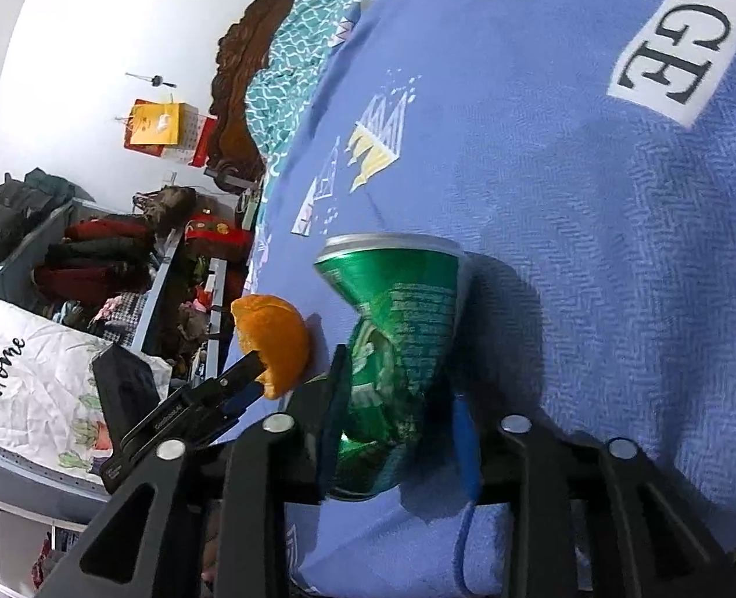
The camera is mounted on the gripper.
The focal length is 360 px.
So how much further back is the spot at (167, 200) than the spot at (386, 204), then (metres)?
About 1.850 m
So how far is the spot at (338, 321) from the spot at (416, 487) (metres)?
About 0.138 m
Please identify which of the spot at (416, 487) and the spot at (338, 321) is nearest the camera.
The spot at (416, 487)
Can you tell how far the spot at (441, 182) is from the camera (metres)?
About 0.169 m
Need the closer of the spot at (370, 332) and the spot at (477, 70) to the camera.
The spot at (370, 332)
